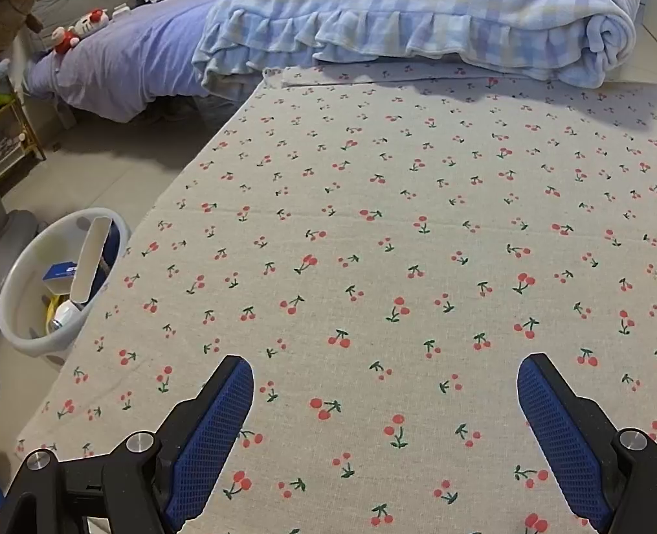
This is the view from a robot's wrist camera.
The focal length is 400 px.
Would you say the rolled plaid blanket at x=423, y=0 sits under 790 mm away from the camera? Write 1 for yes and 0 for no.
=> 1
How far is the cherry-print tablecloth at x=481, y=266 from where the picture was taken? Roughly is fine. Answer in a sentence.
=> The distance from the camera to the cherry-print tablecloth at x=481, y=266 is 257 mm.
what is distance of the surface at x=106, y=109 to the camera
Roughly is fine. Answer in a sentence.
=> The z-distance from the camera to the surface at x=106, y=109 is 1086 mm.
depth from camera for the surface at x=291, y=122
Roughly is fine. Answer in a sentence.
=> The z-distance from the camera to the surface at x=291, y=122 is 432 mm.
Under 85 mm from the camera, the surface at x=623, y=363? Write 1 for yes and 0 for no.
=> 0
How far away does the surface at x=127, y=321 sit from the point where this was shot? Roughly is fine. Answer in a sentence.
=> In camera coordinates, the surface at x=127, y=321 has a depth of 279 mm.
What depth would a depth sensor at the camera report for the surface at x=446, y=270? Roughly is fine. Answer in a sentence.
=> Seen from the camera, the surface at x=446, y=270 lies at a depth of 260 mm.
